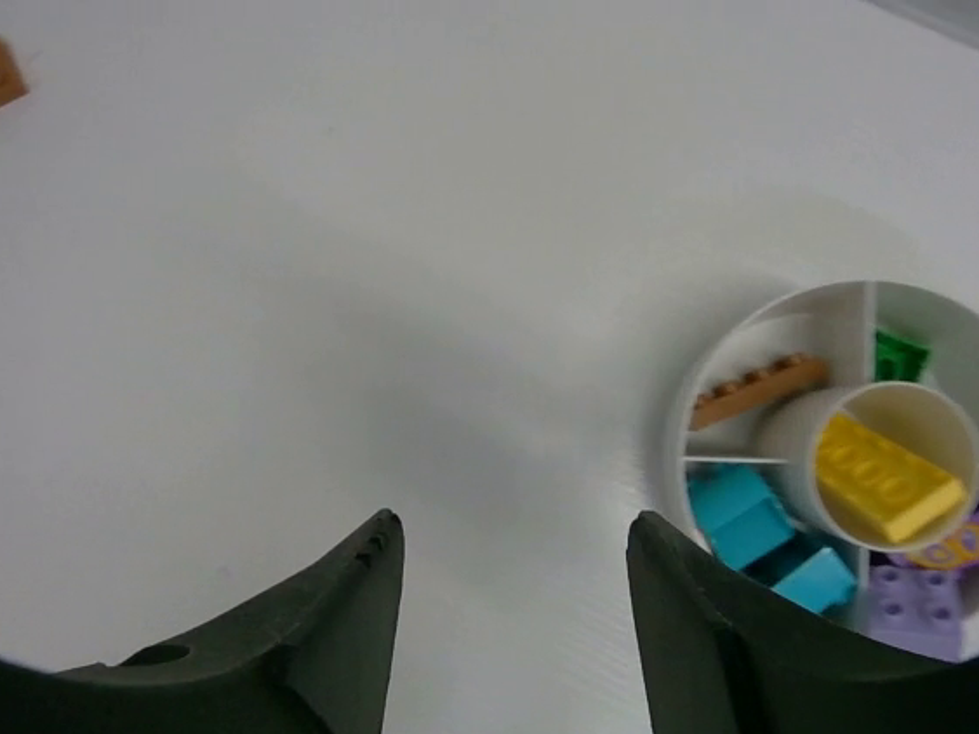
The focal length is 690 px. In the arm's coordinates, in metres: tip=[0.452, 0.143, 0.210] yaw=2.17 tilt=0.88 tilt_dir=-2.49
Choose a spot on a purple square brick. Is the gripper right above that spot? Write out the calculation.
Purple square brick: pixel (912, 604)
Going straight down, the gripper lands at: (546, 481)
Offset right in the image ≈ 0.140 m
Offset up in the image ≈ -0.042 m
Image right, in the arm's axes = (cos(yaw), sin(yaw)) = (cos(2.17), sin(2.17)) = (-0.564, 0.826)
Image up, in the arm's axes = (-sin(yaw), cos(yaw)) = (-0.826, -0.564)
Move = offset right * image right + offset up * image up = 0.140 * (-0.564, 0.826) + (-0.042) * (-0.826, -0.564) = (-0.044, 0.139) m
New position = tip + move = (0.452, 0.143) + (-0.044, 0.139) = (0.408, 0.282) m
Distance to move = sqrt((-0.044)^2 + 0.139^2) = 0.146 m
Lined up (within 0.02 m)? 0.146 >= 0.02, so no
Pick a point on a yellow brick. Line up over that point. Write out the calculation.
Yellow brick: pixel (882, 482)
Going straight down, the gripper lands at: (546, 481)
Offset right in the image ≈ 0.133 m
Offset up in the image ≈ 0.003 m
Image right, in the arm's axes = (cos(yaw), sin(yaw)) = (cos(2.17), sin(2.17)) = (-0.564, 0.826)
Image up, in the arm's axes = (-sin(yaw), cos(yaw)) = (-0.826, -0.564)
Move = offset right * image right + offset up * image up = 0.133 * (-0.564, 0.826) + 0.003 * (-0.826, -0.564) = (-0.077, 0.108) m
New position = tip + move = (0.452, 0.143) + (-0.077, 0.108) = (0.375, 0.251) m
Distance to move = sqrt((-0.077)^2 + 0.108^2) = 0.133 m
Already lined up (within 0.02 m)? 0.133 >= 0.02, so no
